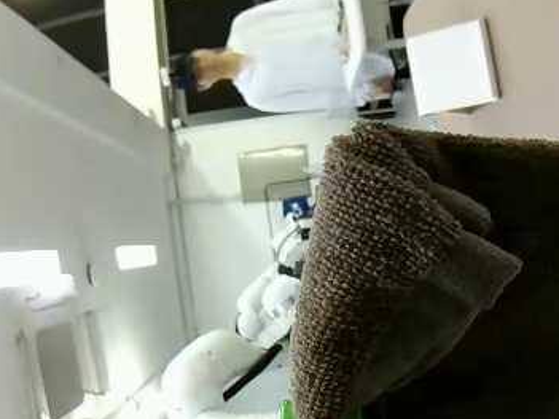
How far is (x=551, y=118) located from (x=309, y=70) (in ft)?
6.635

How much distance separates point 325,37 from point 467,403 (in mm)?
2401

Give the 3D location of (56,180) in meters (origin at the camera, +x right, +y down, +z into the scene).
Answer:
(-1.430, -0.202, 3.555)

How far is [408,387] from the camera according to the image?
0.441 ft

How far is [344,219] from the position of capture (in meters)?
0.113

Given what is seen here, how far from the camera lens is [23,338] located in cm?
276.2

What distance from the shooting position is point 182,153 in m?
6.649

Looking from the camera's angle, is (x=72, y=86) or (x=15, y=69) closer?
(x=15, y=69)

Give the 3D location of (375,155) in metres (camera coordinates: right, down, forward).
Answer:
(0.019, -0.011, 0.116)

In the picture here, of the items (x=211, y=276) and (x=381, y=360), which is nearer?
(x=381, y=360)

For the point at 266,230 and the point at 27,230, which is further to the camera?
the point at 266,230

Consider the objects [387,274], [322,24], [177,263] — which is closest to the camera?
[387,274]

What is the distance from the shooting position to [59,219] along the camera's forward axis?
138.29 inches

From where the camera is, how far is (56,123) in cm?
365.7

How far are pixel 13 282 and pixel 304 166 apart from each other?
421.9 centimetres

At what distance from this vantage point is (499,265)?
0.363 feet

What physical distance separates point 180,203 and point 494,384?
6.501m

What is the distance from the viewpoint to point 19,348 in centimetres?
270.6

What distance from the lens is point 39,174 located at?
3.313 metres

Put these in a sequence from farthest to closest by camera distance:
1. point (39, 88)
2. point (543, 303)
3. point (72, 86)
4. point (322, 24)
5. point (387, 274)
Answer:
point (72, 86), point (39, 88), point (322, 24), point (543, 303), point (387, 274)

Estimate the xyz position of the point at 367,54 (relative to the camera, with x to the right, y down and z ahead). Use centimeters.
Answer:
(29.8, -53.6, 194.8)

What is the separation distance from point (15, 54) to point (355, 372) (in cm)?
355.9

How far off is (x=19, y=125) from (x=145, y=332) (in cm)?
224.4
